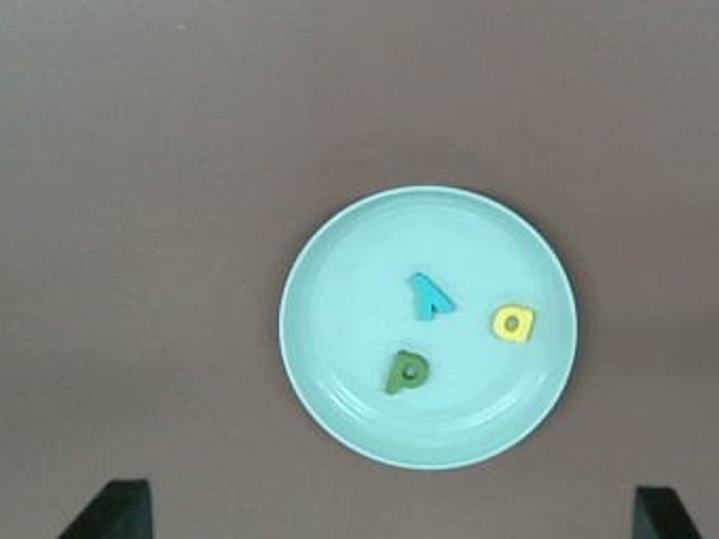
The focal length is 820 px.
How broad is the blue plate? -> Looks like 20 cm.
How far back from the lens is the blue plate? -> About 56 cm.
